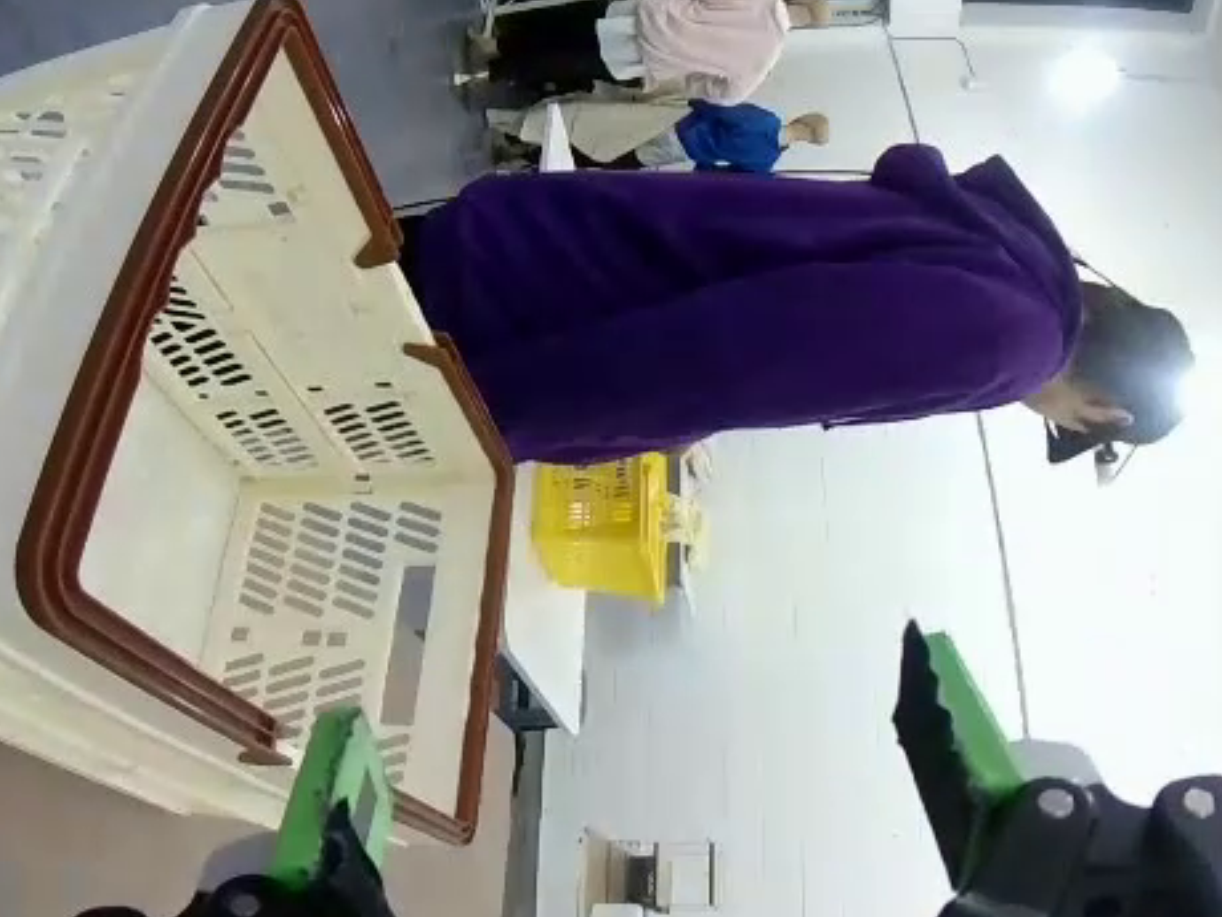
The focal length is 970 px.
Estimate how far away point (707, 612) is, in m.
5.054
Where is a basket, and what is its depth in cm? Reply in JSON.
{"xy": [601, 514], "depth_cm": 163.6}
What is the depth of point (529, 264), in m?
0.943
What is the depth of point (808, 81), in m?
5.696
